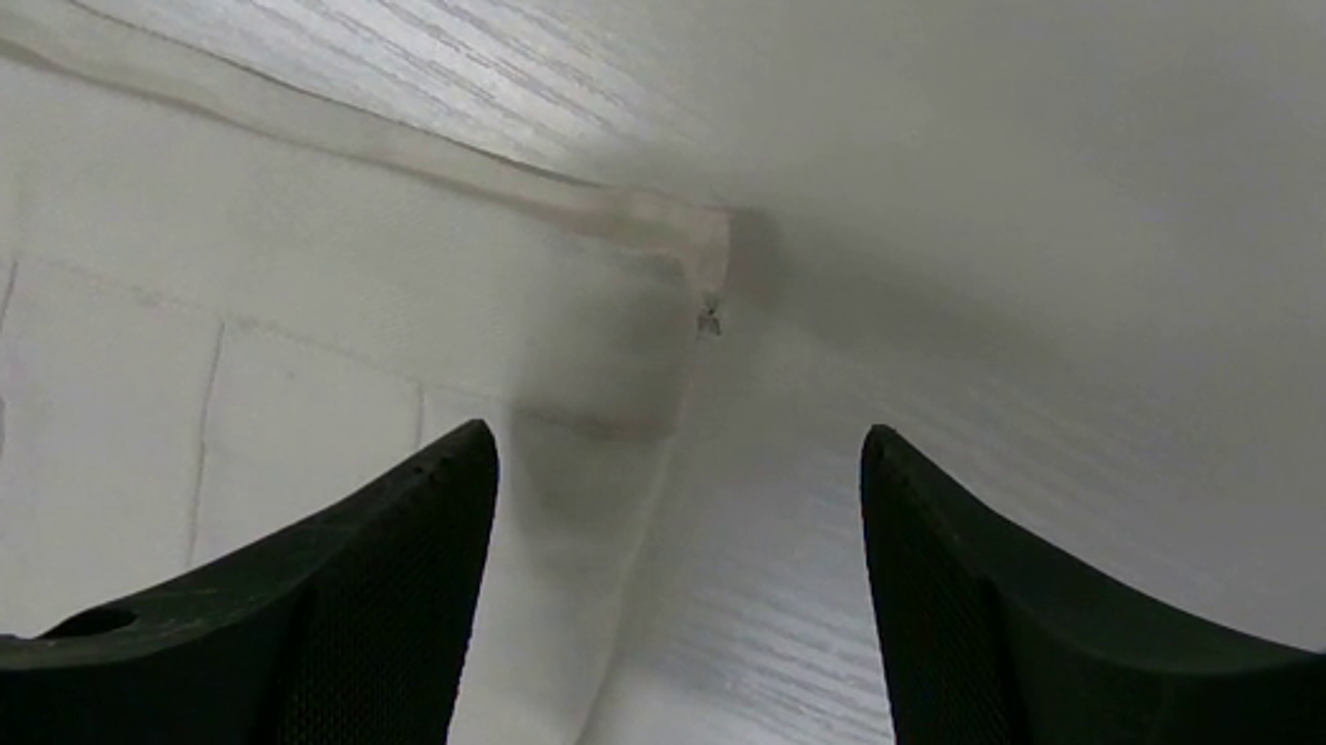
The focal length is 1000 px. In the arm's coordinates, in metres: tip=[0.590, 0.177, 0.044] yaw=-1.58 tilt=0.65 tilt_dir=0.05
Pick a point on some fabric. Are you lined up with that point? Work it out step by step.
Fabric: pixel (195, 291)
Where the gripper would land, going straight down: (685, 405)
Gap right in the picture ~ -0.083 m
Gap up in the picture ~ 0.019 m
Picture right, in the arm's axes = (cos(yaw), sin(yaw)) = (cos(-1.58), sin(-1.58)) = (-0.009, -1.000)
Picture up, in the arm's axes = (-sin(yaw), cos(yaw)) = (1.000, -0.009)
Move = gap right * picture right + gap up * picture up = -0.083 * (-0.009, -1.000) + 0.019 * (1.000, -0.009) = (0.020, 0.083) m
Goal = tip + move = (0.590, 0.177) + (0.020, 0.083) = (0.610, 0.260) m
Length of the move = sqrt(0.020**2 + 0.083**2) = 0.085 m
Lined up (within 0.02 m)? 0.085 >= 0.02, so no
